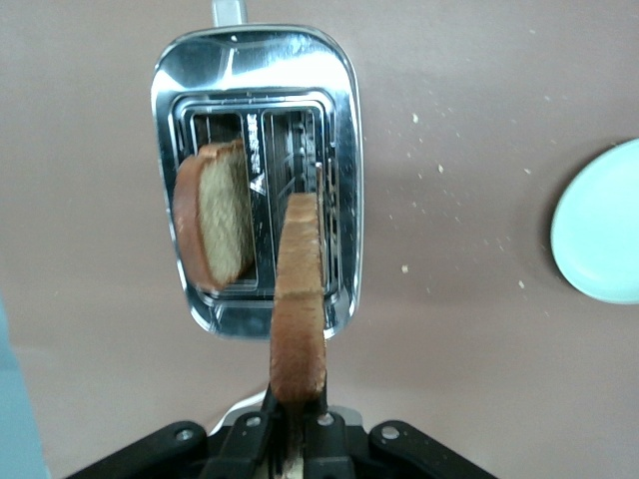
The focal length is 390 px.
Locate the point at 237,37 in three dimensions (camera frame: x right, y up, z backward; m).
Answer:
(-0.057, 0.137, -0.255)

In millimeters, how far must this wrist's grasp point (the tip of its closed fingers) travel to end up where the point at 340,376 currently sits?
421

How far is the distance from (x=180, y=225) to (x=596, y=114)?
1.461 feet

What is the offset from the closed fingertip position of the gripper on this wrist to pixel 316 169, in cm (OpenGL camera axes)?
(0.5, 11.7, -12.0)

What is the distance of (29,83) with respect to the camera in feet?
1.473

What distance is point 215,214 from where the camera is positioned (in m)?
0.275

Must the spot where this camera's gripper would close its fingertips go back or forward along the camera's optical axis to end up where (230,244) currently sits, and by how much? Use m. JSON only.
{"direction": "forward", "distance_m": 0.136}

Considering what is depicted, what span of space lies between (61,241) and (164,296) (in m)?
0.154

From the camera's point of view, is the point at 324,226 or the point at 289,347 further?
the point at 324,226

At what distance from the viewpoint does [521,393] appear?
0.551 metres

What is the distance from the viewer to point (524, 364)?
0.534 metres

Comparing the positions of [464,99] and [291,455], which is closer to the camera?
[291,455]

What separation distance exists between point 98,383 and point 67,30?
0.494 m

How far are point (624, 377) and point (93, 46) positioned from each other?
0.794 metres

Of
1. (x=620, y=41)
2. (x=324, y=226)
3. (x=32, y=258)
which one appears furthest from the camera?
(x=32, y=258)

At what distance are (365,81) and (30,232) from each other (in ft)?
1.574

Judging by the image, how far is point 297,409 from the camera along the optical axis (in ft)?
0.425

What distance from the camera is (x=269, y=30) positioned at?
0.254m

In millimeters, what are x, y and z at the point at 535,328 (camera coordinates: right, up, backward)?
(285, -114, -513)

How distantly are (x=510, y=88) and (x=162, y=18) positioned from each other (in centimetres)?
38.5

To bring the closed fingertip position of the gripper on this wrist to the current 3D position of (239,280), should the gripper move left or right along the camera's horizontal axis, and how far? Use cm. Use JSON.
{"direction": "left", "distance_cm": 5.9}

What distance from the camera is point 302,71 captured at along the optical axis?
0.258m

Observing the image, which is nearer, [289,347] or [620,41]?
[289,347]

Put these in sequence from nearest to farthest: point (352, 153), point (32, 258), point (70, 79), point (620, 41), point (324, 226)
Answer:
point (352, 153) < point (324, 226) < point (620, 41) < point (70, 79) < point (32, 258)

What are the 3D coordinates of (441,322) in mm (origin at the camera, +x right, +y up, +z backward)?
(160, -106, -520)

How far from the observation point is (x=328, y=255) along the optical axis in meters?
0.306

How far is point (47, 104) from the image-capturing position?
45.6cm
